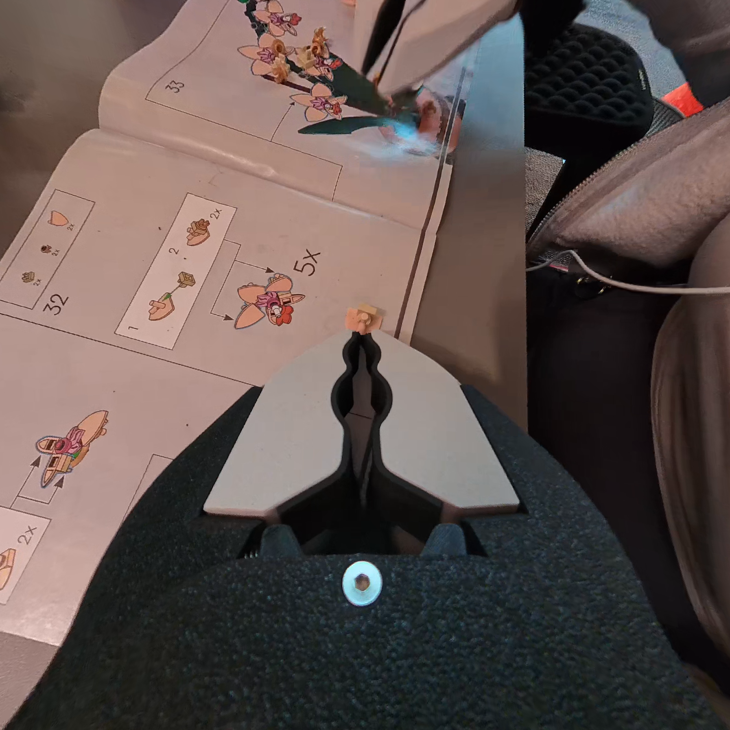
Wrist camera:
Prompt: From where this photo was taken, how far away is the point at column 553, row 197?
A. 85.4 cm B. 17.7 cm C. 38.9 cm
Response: C.

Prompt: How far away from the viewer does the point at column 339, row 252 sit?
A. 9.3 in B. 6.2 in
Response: B.

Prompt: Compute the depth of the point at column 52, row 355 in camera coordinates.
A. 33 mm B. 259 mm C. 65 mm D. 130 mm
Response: D.

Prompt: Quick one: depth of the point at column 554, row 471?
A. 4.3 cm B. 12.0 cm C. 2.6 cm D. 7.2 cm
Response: D.

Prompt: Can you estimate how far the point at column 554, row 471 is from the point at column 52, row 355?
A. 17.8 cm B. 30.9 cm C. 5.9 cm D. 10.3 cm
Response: A.

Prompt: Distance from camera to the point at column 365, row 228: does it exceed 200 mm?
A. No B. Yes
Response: A.

